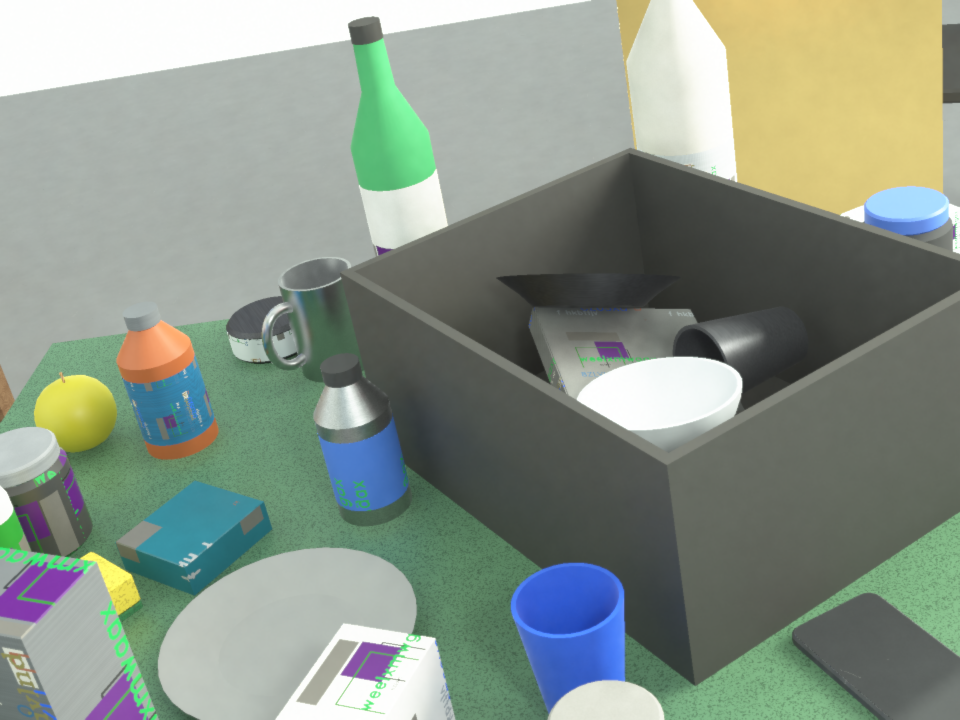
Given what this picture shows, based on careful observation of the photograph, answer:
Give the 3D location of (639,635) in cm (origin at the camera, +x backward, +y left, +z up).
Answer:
(-88.8, -10.5, -18.1)

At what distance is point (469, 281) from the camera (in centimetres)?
114.0

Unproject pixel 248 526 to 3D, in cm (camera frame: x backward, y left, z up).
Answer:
(-105.8, 18.2, -13.1)

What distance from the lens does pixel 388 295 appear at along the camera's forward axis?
40.33 inches

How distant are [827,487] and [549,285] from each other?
0.278 metres

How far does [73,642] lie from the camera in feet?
2.285

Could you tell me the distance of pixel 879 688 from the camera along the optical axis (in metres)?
0.811

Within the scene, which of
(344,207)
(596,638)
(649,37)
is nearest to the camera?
(596,638)

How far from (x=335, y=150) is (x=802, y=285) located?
3431mm

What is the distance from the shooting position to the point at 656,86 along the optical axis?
1179 mm

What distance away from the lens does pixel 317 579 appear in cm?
100.0

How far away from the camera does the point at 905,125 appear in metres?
2.506

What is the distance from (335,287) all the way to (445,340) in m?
0.304

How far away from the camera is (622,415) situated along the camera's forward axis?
1008mm

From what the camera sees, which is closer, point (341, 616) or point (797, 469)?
point (797, 469)

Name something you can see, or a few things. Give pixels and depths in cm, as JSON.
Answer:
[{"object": "plate", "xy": [275, 629], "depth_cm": 96.5}]

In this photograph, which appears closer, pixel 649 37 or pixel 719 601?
pixel 719 601

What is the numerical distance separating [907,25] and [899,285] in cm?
160.7
